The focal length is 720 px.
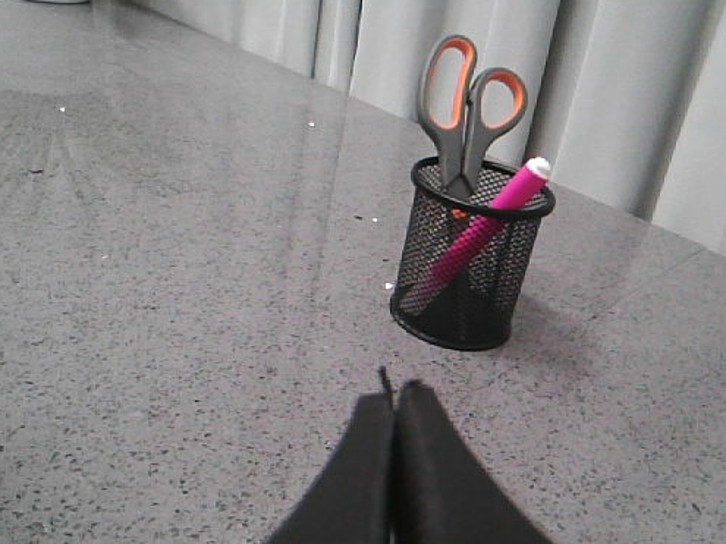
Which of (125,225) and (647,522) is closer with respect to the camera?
(647,522)

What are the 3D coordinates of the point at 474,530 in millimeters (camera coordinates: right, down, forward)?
(11, 26, 74)

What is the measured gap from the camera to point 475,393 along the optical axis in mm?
399

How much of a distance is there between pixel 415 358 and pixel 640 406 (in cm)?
13.4

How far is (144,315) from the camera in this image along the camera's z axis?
413 mm

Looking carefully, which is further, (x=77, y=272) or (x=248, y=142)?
(x=248, y=142)

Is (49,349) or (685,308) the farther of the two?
(685,308)

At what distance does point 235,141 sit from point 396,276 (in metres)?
0.273

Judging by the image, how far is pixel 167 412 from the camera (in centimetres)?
34.5

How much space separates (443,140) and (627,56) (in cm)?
33.1

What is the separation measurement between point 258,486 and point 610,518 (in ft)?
0.527

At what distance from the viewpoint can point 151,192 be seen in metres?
0.562

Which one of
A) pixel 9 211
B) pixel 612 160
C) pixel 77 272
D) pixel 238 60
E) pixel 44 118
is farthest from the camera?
pixel 238 60

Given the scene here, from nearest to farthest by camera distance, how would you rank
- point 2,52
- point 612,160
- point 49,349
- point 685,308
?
point 49,349, point 685,308, point 612,160, point 2,52

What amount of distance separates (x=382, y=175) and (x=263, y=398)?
1.186 feet

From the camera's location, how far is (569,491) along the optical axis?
13.42 inches

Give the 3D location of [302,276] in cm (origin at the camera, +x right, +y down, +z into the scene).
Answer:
(-4.0, 0.3, 48.4)

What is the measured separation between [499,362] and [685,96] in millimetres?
410

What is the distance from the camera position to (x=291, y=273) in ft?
1.594

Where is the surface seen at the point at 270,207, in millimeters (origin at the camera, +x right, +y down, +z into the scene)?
(-73, -52, 575)

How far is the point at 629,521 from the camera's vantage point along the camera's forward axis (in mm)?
331

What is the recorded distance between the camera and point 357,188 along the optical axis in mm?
644

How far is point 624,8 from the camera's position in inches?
26.16
